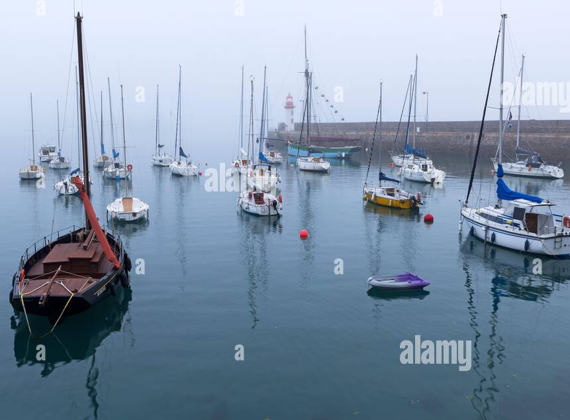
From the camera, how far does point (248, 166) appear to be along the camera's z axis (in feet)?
243

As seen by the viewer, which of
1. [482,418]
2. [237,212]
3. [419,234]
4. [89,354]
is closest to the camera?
[482,418]

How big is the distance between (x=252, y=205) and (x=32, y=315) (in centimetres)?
2876

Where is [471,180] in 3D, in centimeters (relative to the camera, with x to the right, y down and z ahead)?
(1464, -232, 4110)

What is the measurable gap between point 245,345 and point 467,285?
15.2 m

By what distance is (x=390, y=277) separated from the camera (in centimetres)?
2934

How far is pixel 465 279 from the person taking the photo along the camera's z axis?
3141cm

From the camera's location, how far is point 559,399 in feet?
58.3

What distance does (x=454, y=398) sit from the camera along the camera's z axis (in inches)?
695

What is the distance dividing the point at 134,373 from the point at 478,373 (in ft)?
42.7

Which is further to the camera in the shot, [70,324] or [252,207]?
[252,207]

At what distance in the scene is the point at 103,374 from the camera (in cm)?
1867

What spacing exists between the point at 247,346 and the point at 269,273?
1068 cm

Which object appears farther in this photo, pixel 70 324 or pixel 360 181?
pixel 360 181

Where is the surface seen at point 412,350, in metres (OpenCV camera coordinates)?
(5.27, 5.84, 21.42)

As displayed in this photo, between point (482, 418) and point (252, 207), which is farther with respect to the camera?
point (252, 207)

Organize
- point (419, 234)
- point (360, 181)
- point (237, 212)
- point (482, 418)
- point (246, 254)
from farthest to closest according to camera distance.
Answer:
point (360, 181) > point (237, 212) > point (419, 234) > point (246, 254) > point (482, 418)

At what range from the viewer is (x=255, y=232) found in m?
43.6

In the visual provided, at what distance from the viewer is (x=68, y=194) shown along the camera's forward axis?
208 feet

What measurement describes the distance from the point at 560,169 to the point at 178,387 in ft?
263

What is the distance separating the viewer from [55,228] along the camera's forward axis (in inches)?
1810

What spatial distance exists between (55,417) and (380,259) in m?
24.5

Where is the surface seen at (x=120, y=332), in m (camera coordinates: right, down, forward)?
(-7.63, 5.68, 22.54)
